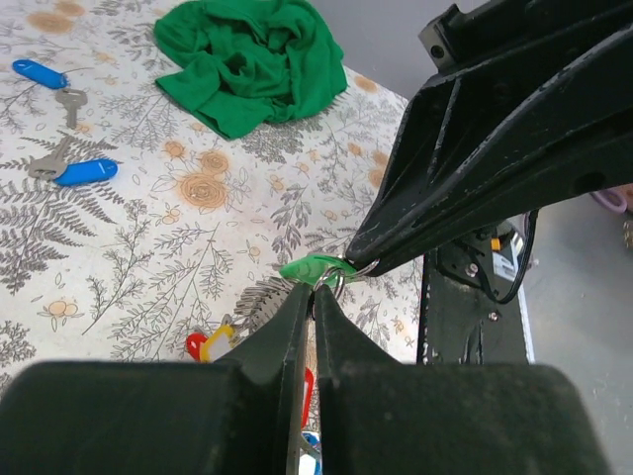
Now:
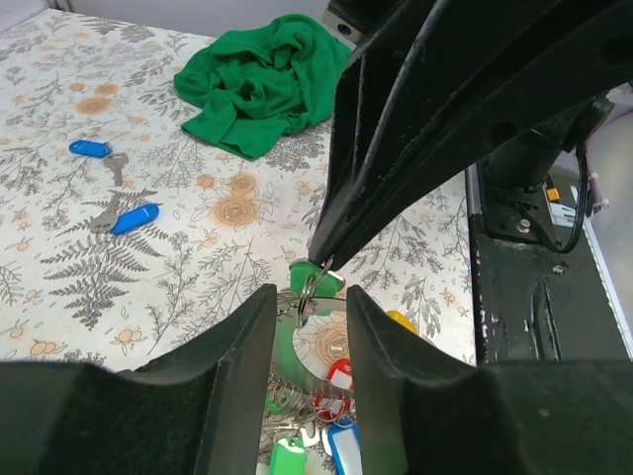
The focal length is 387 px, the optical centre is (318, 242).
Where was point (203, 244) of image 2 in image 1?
[162, 220]
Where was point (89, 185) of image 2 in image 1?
[33, 118]
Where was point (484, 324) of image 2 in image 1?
[425, 356]
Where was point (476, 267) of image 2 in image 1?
[425, 300]
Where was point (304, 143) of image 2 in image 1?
[283, 136]
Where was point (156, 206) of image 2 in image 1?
[115, 164]
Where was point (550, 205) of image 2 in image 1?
[493, 254]
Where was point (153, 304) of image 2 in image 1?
[96, 276]
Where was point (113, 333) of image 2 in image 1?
[42, 303]
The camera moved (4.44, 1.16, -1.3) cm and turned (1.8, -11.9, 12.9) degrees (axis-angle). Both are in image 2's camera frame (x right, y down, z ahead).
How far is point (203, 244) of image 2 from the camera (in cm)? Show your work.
Match in image 1: (162, 220)
Lens distortion: small
Without the rotation = (162, 220) rotated by (-1.8, 11.9, -12.9) degrees = (249, 258)
Parallax in x = 249 - 203 = 46 px
Pixels from centre = 249 - 318 = -69 px
Depth = (focal length × move right - pixels from centre × move ahead) / parallax = (387 × 4.44 - (-69) × (-1.3)) / 46 = (1718.28 - 89.7) / 46 = 1628.58 / 46 = 35.4 cm
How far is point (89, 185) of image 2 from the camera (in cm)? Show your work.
Match in image 1: (33, 118)
Lens distortion: small
Without the rotation = (33, 118) rotated by (-1.8, 11.9, -12.9) degrees = (127, 195)
Parallax in x = 127 - 89 = 38 px
Pixels from centre = 127 - 318 = -191 px
Depth = (focal length × move right - pixels from centre × move ahead) / parallax = (387 × 4.44 - (-191) × (-1.3)) / 38 = (1718.28 - 248.3) / 38 = 1469.98 / 38 = 38.7 cm
